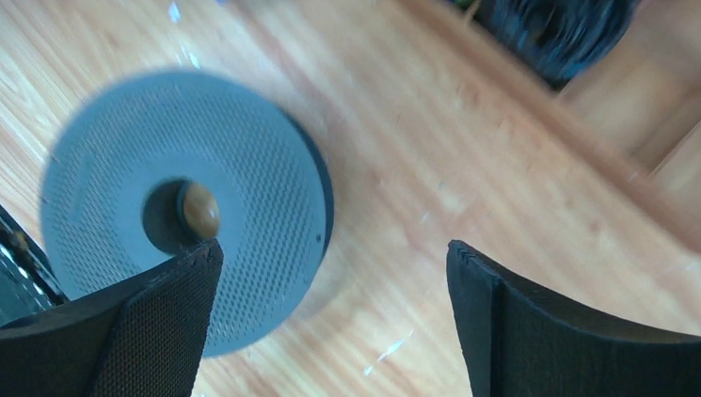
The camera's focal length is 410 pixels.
Seen from the camera, pixel (187, 117) lies at a depth of 27 cm.
Seen from the camera, pixel (574, 134) lies at a depth of 29 cm.
Seen from the camera, pixel (695, 124) lies at a depth of 27 cm.
